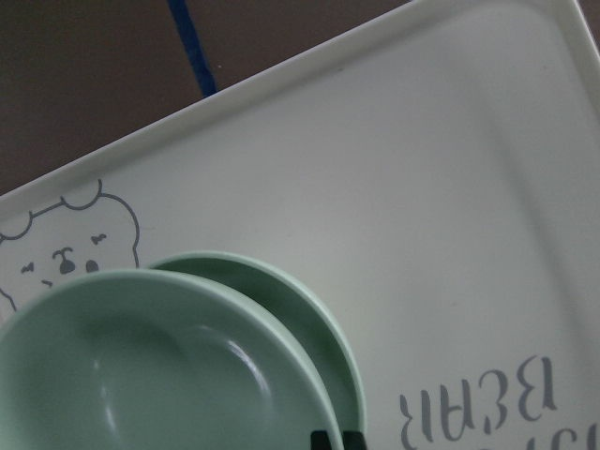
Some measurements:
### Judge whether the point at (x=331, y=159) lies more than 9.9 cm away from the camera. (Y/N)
Y

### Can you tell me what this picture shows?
It shows two pale green bowls, one overlapping the other, over a white tray with a cartoon face and lettering on it.

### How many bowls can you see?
I can see two bowls.

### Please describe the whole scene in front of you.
A white tray with a raised rim lies on a dark brown surface that has a blue strip on it. Two pale green bowls overlap at the lower left, partly covering a line-drawn cartoon face, and dark gripper tips are at the rim of the upper bowl. Grey lettering, upside down from this view, is printed on the tray at the lower right.

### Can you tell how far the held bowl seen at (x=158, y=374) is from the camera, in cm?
19.0 cm

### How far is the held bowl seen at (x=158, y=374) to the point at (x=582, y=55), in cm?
24.2 cm

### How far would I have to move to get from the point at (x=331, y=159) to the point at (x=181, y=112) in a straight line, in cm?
9.0 cm

